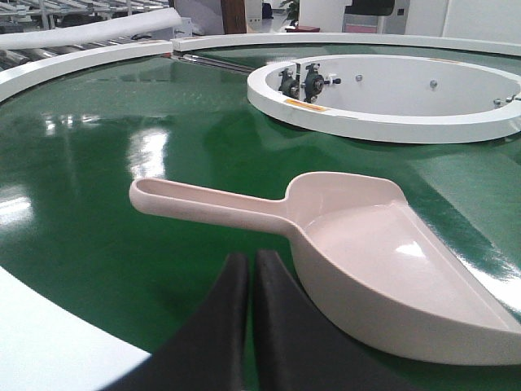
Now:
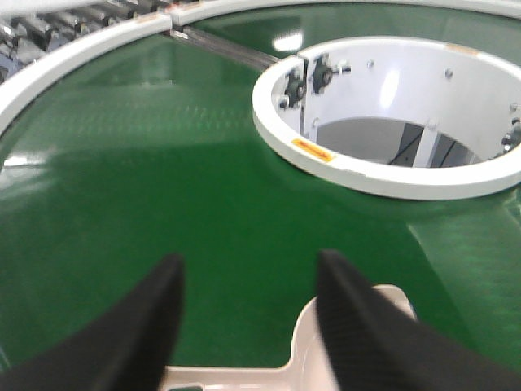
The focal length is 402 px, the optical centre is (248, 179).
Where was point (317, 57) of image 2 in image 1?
[309, 64]
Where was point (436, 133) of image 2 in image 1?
hidden
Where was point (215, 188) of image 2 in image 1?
[208, 137]
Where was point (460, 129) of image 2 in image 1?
hidden
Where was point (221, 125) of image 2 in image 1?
[217, 103]
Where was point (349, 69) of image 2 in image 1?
[339, 81]
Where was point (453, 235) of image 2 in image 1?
[449, 165]
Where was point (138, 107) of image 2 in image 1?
[136, 93]
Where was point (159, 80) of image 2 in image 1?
[158, 80]
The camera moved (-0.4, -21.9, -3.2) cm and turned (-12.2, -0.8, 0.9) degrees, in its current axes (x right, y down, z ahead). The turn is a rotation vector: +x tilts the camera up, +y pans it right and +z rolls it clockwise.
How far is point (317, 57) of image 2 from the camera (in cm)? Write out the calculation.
Same point in image 1: (309, 64)
Lens distortion: small
Without the rotation = (309, 64) rotated by (12.2, 0.8, -0.9) degrees = (318, -38)
Disparity in y = -38 - 57 = -95 px
Pixels from centre = -38 - 179 = -217 px
Depth = (focal length × move down - pixels from centre × move ahead) / disparity = (402 × (-21.9) - (-217) × (-3.2)) / (-95) = (-8803.8 - 694.4) / (-95) = -9498.2 / (-95) = 100.0 cm
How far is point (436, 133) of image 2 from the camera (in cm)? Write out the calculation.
Same point in image 1: hidden, so can't triangulate
Depth ≈ 112.1 cm
